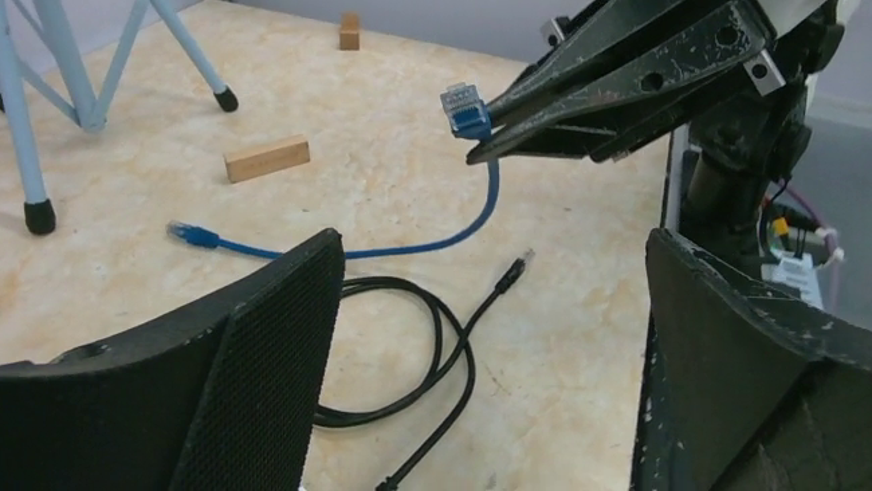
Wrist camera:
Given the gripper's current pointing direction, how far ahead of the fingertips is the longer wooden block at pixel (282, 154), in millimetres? about 281 millimetres
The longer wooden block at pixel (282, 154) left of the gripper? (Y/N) Y
